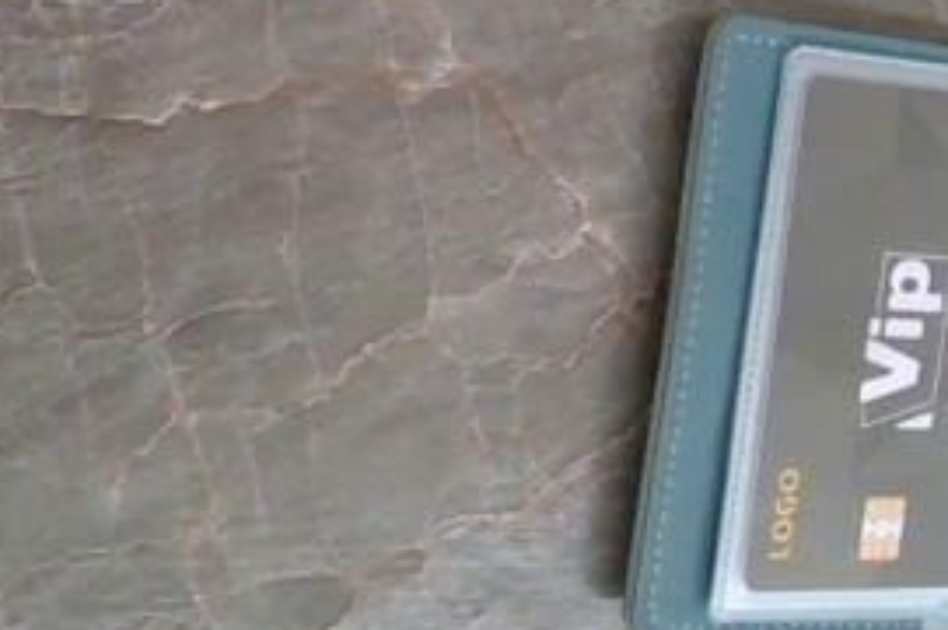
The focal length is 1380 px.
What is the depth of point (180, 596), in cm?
21.7
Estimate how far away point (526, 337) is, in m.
0.227
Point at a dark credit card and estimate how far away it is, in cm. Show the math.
Location: (921, 187)
Opposite edges: (871, 586), (933, 89)
Size in the image = sqrt((933 - 871)^2 + (586 - 89)^2) = 501 px
Real size ≈ 8.5 cm
Distance from the camera = focal length * real size / size in the image = 1380 * 8.5 / 501 = 23.4 cm
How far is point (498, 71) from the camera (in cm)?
22.3
